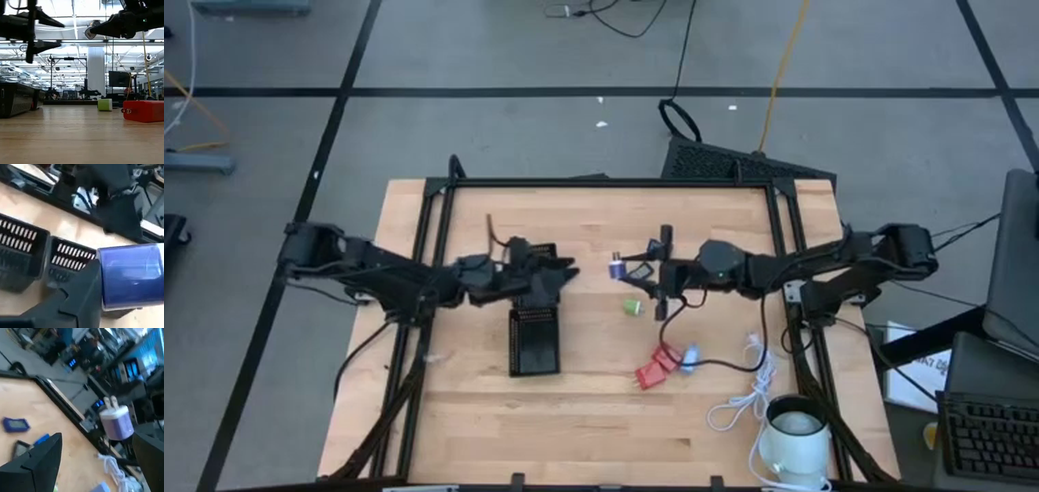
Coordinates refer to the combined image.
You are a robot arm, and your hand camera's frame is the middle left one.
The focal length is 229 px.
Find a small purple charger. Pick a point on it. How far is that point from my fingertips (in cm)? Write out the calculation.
Where the fingertips would meet: at (138, 269), depth ~ 10.9 cm
Small purple charger: at (135, 275), depth ~ 8.5 cm
Forward = object depth - fingertip depth = 8.5 - 10.9 = -2.4 cm
Right of the fingertips ~ -0.3 cm
Down from the fingertips ~ -0.2 cm
Total distance = sqrt(forward**2 + right**2 + down**2) = sqrt((-2.4)**2 + (-0.3)**2 + (-0.2)**2) = 2.4 cm
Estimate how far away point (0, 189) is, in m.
0.488
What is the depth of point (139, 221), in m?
0.212
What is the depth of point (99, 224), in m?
0.582
